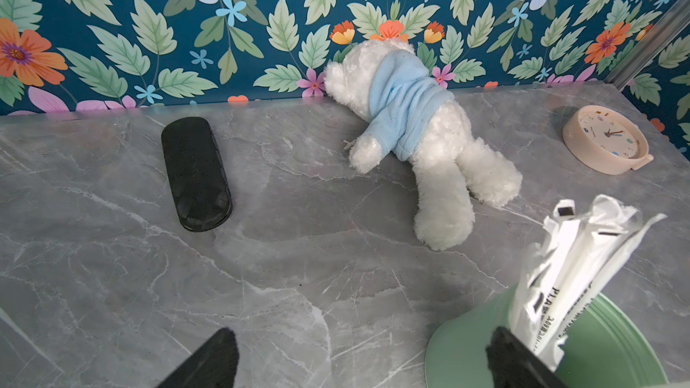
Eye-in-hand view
Question: Which side edge of the image is the black oblong case located at (194, 172) not close to, right or left?
Answer: right

Question: Is it true that the part of the black oblong case located at (194, 172) is anywhere but the right half of the image?
Answer: yes

